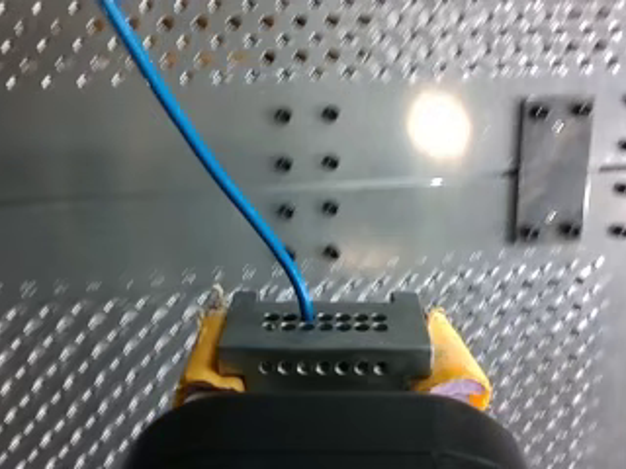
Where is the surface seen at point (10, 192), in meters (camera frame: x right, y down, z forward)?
(-0.184, -0.026, 0.363)

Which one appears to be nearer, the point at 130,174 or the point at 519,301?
the point at 130,174

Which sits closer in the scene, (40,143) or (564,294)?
(40,143)

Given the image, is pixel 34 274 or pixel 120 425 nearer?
pixel 34 274

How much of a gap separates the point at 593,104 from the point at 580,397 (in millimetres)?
222

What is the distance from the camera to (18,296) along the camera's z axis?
1.236 ft

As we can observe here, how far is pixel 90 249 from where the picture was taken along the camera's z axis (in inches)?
14.84

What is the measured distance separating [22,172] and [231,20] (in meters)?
0.157

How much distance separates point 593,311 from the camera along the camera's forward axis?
0.440m

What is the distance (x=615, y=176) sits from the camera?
0.418 m

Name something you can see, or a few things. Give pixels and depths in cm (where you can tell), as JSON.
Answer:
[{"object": "connector", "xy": [325, 339]}, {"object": "perforated table", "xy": [45, 374], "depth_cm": 39.0}, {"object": "blue cable", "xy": [214, 165]}]

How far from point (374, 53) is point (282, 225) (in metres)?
0.124

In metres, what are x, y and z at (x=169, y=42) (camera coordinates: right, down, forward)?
(-0.086, -0.115, 0.357)

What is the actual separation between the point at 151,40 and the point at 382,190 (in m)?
0.172

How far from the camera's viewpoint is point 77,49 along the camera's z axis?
0.353 meters

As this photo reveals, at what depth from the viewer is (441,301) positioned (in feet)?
1.378

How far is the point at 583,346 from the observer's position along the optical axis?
1.461 feet

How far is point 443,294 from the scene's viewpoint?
1.379ft
